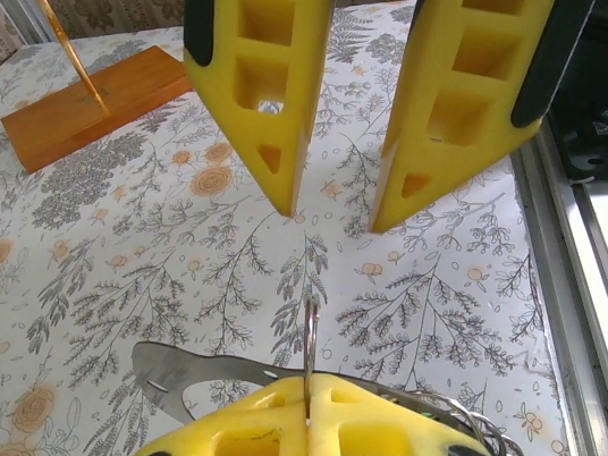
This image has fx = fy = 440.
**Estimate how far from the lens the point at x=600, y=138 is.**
0.338 m

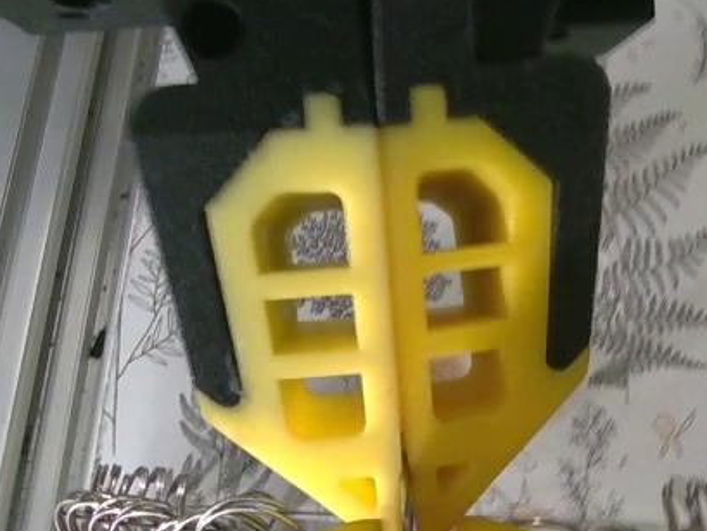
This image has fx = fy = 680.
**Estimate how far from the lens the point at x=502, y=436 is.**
0.090 m

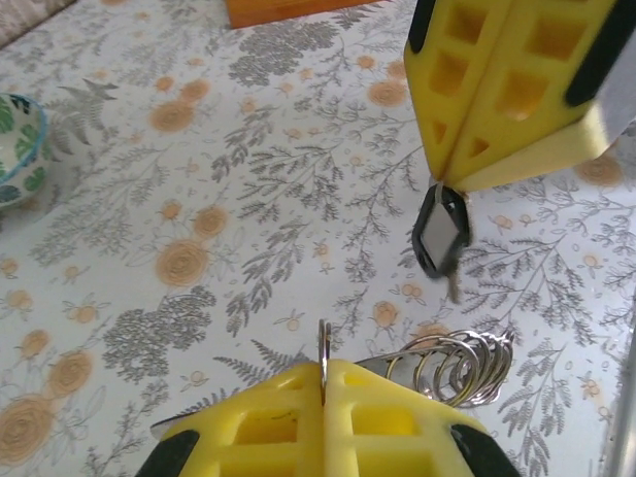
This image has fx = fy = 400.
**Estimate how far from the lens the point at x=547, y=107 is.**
0.086 m

